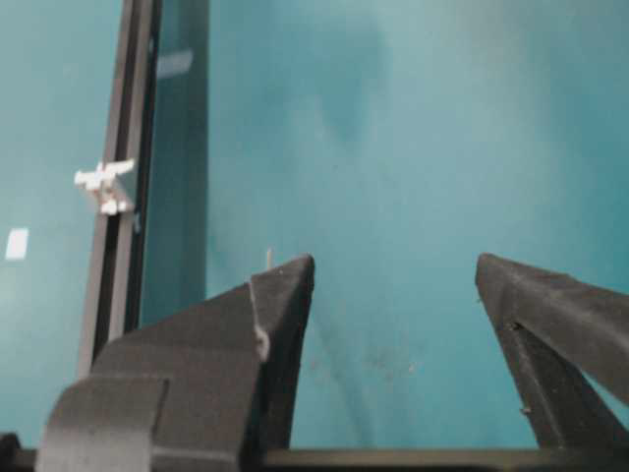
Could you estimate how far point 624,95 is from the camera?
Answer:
14.8 inches
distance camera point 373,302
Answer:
12.6 inches
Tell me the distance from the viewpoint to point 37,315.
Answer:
13.1 inches
